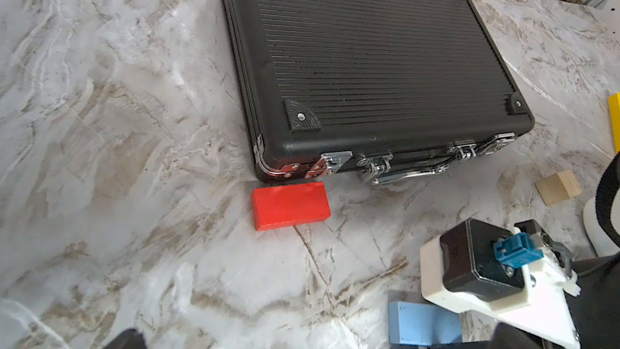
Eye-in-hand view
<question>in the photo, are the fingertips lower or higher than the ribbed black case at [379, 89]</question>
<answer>lower</answer>
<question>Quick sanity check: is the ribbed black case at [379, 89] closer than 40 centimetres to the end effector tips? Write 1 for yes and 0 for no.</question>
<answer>1</answer>
